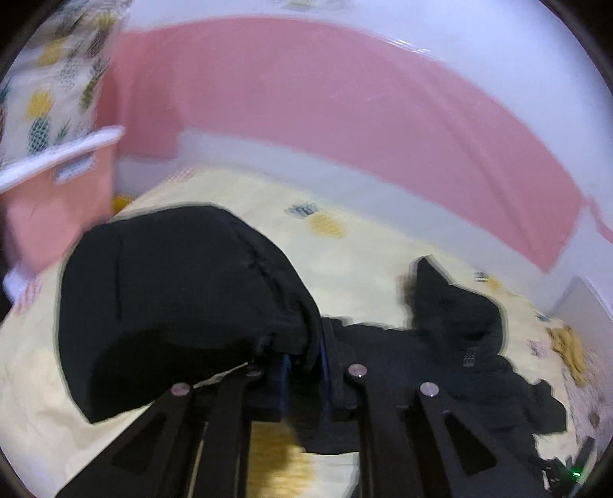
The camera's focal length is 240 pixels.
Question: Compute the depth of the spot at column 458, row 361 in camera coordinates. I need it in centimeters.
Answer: The depth is 32cm.

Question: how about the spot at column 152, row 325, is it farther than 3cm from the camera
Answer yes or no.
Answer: yes

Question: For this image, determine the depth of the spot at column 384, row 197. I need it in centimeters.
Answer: About 67cm from the camera.

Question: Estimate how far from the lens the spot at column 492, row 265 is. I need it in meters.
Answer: It's about 0.70m away.

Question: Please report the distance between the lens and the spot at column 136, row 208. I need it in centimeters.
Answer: It's about 42cm away.

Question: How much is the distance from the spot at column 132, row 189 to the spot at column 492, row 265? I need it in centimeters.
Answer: The distance is about 149cm.

